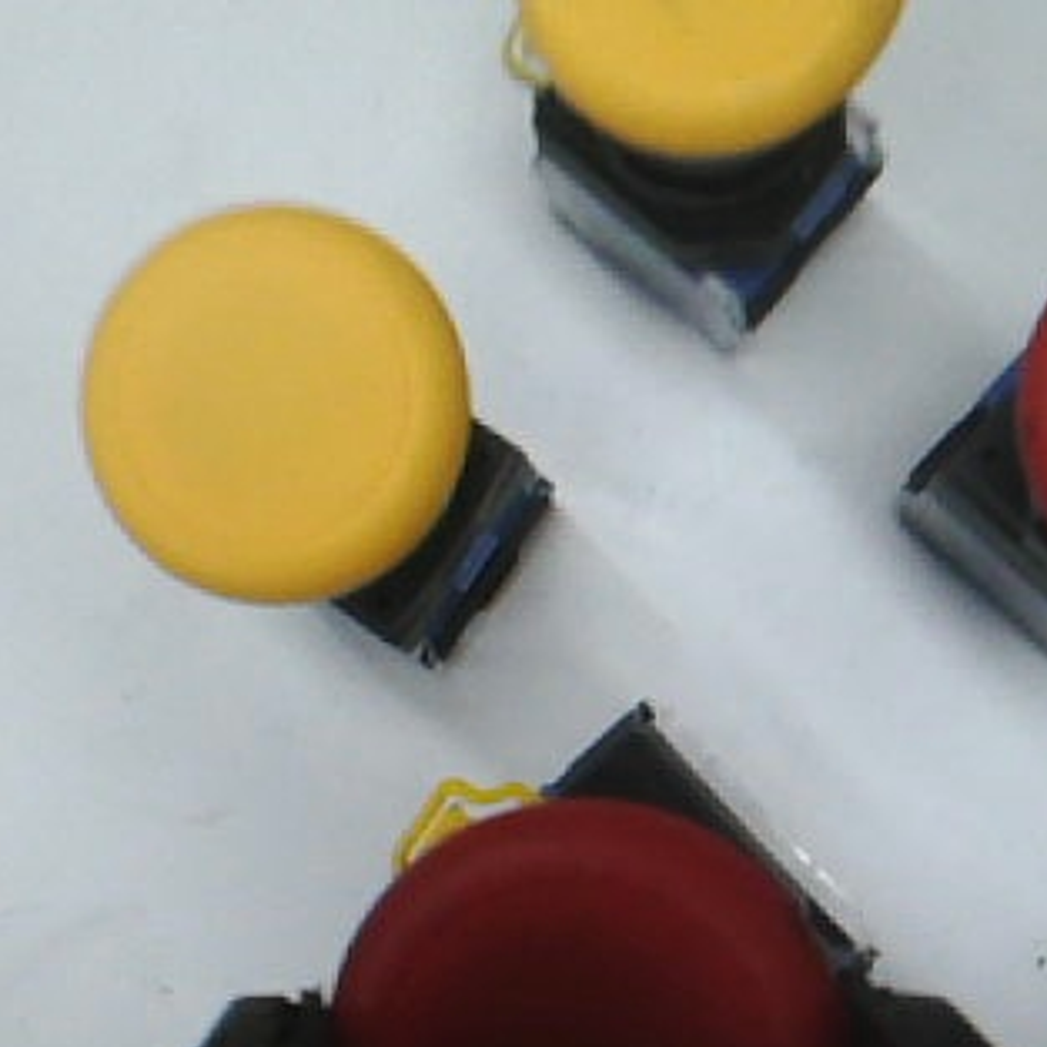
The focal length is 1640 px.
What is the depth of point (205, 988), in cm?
23.4
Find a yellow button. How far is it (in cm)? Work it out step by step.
Pixel: (275, 369)
Edges: (277, 209), (277, 600)
Apparent span = 600 - 209 = 391 px
Actual span ~ 3.8 cm
Distance from the camera = focal length * actual span / apparent span = 1640 * 3.8 / 391 = 15.9 cm
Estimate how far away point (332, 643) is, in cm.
23.4
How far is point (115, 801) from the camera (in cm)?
23.6
